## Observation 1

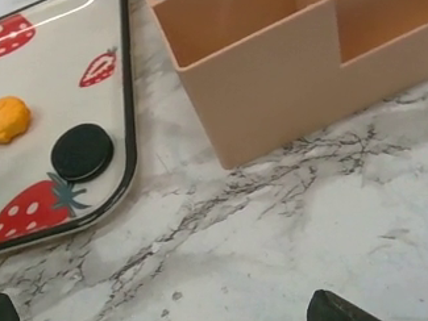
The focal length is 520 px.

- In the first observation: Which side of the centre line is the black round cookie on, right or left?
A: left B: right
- A
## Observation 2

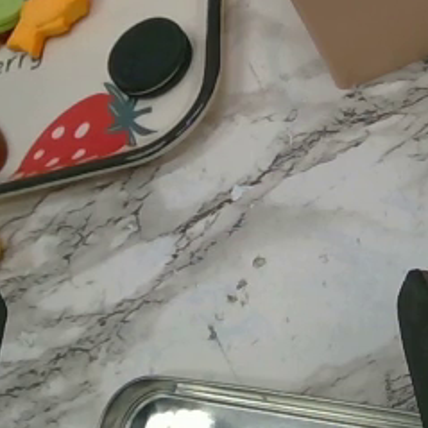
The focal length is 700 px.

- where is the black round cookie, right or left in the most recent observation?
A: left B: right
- A
